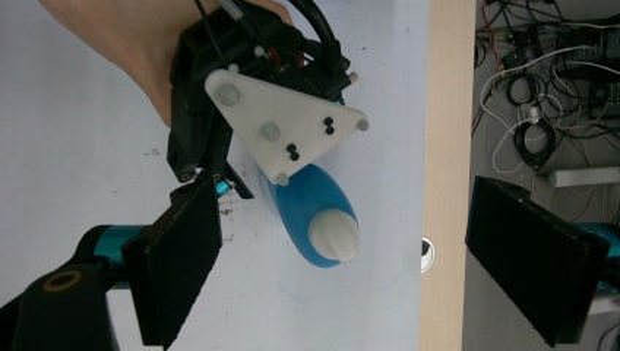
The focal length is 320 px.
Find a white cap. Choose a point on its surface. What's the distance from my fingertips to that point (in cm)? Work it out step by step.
Where the fingertips would meet: pixel (334, 193), depth ≈ 11.2 cm
White cap: pixel (334, 230), depth ≈ 20.7 cm
Ahead = object depth - fingertip depth = 20.7 - 11.2 = 9.5 cm
Right of the fingertips ≈ 0.7 cm
Down from the fingertips ≈ 2.9 cm
Straight-line distance = √(ahead² + right² + down²) = √(9.5² + 0.7² + 2.9²) = 10.0 cm
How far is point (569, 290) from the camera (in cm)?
6.7
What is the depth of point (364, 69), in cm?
41.0
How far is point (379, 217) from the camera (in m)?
0.431
